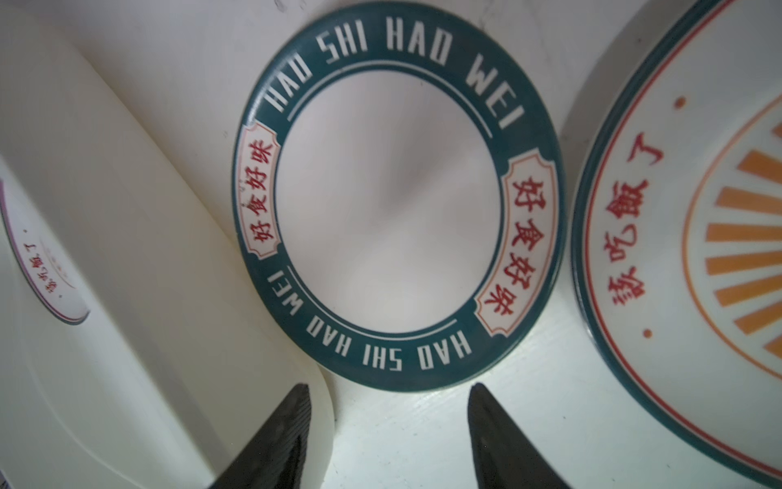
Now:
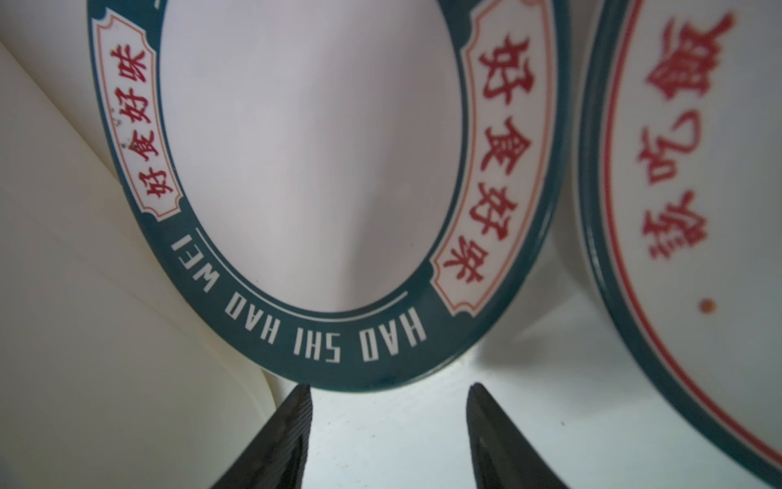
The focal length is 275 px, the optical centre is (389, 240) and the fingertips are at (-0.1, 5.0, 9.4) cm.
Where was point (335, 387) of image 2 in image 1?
[397, 389]
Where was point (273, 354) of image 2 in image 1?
[345, 364]
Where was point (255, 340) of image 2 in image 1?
[331, 353]
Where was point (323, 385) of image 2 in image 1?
[388, 387]
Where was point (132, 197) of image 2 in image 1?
[243, 241]
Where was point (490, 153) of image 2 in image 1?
[518, 236]
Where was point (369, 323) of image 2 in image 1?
[425, 341]
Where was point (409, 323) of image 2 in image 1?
[457, 341]
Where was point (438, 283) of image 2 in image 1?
[480, 314]
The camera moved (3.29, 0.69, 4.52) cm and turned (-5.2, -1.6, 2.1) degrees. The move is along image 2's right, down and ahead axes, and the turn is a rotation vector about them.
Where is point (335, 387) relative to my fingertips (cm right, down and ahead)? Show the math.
Same point in image 1: (397, 389)
Lens distortion: small
Without the rotation = (397, 389) rotated by (5.2, 1.6, -2.1) degrees = (409, 358)
Shift in x = 409 - 335 = 74 px
Pixels from centre = 409 - 389 = 20 px
Depth = (focal length * move right - pixels from centre * move ahead) / shift = (275 * 3.29 - 20 * 4.52) / 74 = (904.75 - 90.4) / 74 = 814.35 / 74 = 11.0 cm
Right of the camera ≈ -2.2 cm
Down from the camera ≈ 5.5 cm
From the fingertips = (right, down, depth) - fingertips = (-2.2, 5.5, 11.0) - (-0.1, 5.0, 9.4) = (-2.1, 0.5, 1.6) cm
Between the fingers? maybe
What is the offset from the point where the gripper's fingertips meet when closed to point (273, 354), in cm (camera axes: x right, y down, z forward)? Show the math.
Same point in image 1: (345, 364)
Lens distortion: small
Without the rotation = (345, 364) rotated by (5.2, 1.6, -2.1) degrees = (358, 336)
Shift in x = 358 - 273 = 85 px
Pixels from centre = 358 - 389 = -31 px
Depth = (focal length * move right - pixels from centre * move ahead) / shift = (275 * 3.29 - (-31) * 4.52) / 85 = (904.75 - (-140.12)) / 85 = 1044.87 / 85 = 12.3 cm
Right of the camera ≈ -5.2 cm
Down from the camera ≈ 4.7 cm
From the fingertips = (right, down, depth) - fingertips = (-5.2, 4.7, 12.3) - (-0.1, 5.0, 9.4) = (-5.1, -0.3, 2.9) cm
Between the fingers? no
